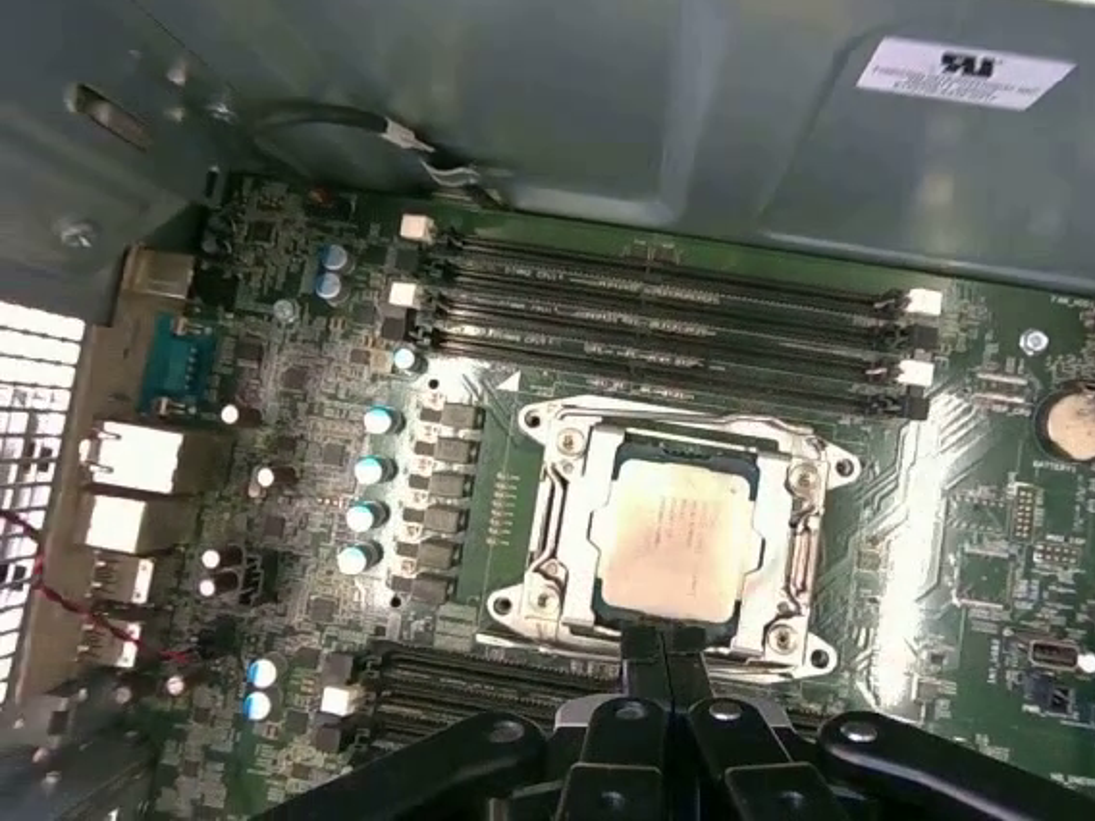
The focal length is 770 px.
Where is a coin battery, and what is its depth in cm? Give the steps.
Position in the image: (1076, 421)
Endpoints: (1077, 390), (1077, 459)
Apparent size = 459 - 390 = 69 px
True size ≈ 2.1 cm
Depth = focal length × true size / apparent size = 770 × 2.1 / 69 = 23.4 cm
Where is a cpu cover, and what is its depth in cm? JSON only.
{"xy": [546, 542], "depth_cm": 22.8}
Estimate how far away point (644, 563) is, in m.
0.22
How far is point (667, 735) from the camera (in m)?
0.11
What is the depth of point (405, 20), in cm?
14.5
